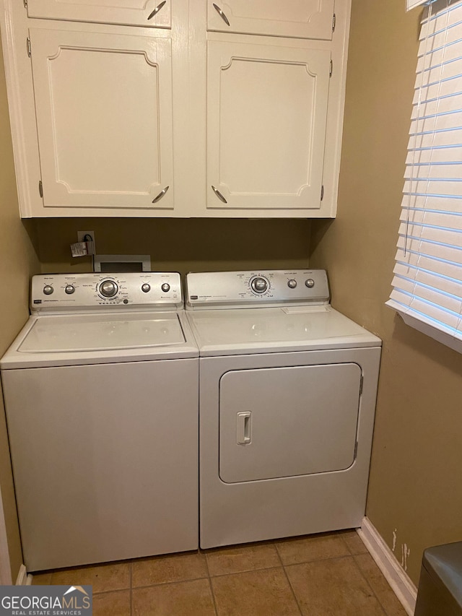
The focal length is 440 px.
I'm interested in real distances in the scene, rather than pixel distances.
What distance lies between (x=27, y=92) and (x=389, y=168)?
4.43ft

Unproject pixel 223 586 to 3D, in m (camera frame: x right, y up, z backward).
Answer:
(-0.03, -1.04, -1.65)

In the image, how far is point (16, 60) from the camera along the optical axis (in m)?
1.59

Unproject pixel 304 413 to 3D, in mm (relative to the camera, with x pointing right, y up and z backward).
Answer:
(283, -407, -1703)

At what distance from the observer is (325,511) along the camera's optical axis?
184cm

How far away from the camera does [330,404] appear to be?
172 cm

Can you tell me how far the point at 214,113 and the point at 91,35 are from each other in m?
0.52

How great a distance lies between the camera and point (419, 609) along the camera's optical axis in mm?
1066

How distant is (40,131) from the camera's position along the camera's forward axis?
167 cm

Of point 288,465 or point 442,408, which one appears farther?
point 288,465

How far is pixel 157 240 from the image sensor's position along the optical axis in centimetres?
218

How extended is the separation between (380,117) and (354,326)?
81 cm

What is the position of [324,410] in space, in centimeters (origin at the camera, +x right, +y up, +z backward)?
(36, -40, -172)

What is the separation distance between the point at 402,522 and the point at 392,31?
5.72ft

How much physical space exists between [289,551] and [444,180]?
1.52m

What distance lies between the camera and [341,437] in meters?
1.77

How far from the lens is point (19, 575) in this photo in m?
1.57

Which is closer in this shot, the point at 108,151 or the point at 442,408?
the point at 442,408

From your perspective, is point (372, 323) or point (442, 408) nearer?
point (442, 408)

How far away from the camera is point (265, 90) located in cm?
180

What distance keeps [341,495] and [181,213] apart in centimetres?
136
